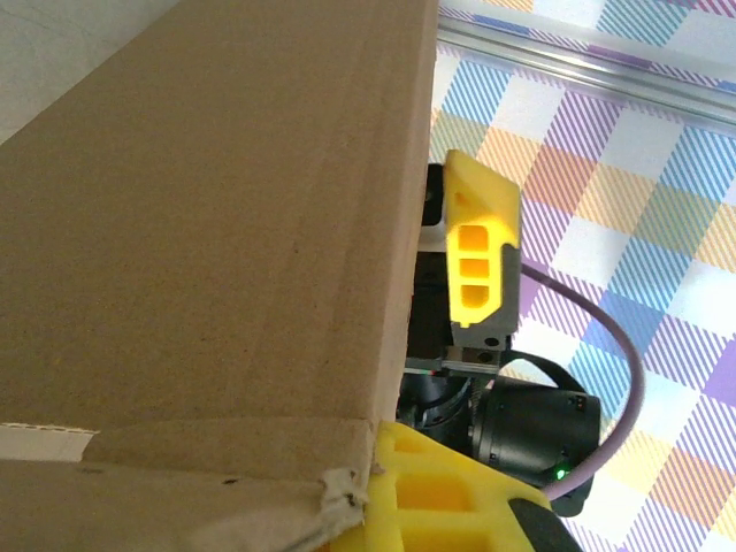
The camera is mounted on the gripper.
What depth does the camera see the plaid wall at x=622, y=173 at?
27in
What's the range from the camera to the spot at pixel x=570, y=151?
28in
depth of the spot at pixel x=535, y=219
28in
Can you tell how far the spot at pixel x=477, y=84 is from the camera?
29in
